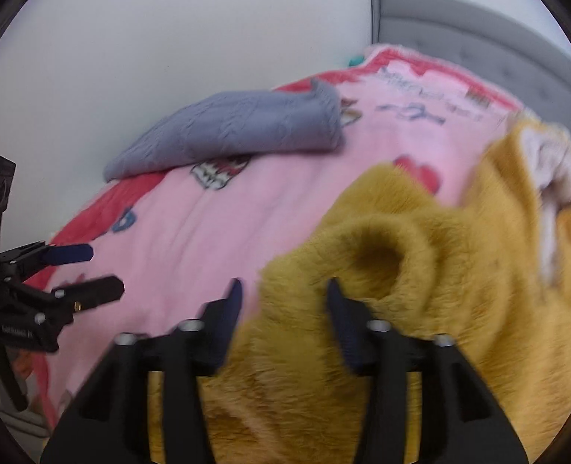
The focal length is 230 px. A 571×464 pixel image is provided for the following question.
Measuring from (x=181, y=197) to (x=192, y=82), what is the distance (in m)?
0.566

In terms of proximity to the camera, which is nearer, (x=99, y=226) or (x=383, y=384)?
(x=383, y=384)

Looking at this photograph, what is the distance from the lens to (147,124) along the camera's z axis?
1.795ft

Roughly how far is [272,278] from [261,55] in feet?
3.030

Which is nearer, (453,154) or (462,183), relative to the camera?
(462,183)

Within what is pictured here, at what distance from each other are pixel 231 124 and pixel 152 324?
27.8cm

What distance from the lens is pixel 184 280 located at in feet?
0.636

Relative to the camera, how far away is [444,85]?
0.594 meters

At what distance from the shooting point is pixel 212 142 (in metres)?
0.307

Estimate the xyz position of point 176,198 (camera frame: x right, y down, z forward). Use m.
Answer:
(-0.145, -0.044, 0.276)

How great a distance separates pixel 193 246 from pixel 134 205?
6.42 inches

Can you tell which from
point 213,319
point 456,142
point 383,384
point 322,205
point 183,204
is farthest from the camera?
point 456,142

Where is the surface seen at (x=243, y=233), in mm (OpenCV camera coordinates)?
(-42, 2, 220)

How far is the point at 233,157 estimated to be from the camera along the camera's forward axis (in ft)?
1.061

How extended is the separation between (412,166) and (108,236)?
0.436m

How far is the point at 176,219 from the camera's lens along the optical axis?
25.1cm

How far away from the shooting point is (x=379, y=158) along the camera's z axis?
276mm

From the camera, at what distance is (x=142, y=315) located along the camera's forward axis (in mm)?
176

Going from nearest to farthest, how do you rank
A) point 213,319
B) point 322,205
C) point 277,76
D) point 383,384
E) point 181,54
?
point 383,384
point 213,319
point 322,205
point 181,54
point 277,76

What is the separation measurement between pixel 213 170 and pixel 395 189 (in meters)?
0.252

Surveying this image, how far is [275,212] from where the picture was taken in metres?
0.233

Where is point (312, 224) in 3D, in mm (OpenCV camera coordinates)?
(25, -7, 215)
